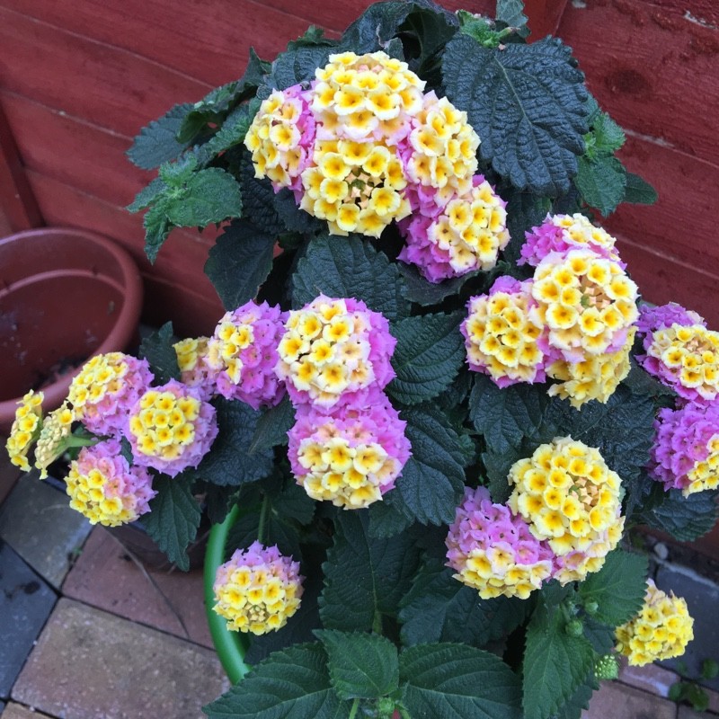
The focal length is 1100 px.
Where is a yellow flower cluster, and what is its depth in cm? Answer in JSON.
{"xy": [567, 498], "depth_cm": 41.0}
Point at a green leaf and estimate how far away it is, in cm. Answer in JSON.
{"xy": [521, 108], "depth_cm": 41.7}
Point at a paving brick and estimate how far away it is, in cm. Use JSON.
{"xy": [137, 590], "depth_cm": 72.7}
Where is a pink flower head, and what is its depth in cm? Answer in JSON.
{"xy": [349, 450], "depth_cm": 38.2}
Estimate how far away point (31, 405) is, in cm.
50.0
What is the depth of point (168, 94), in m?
0.672
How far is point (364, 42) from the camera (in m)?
0.434
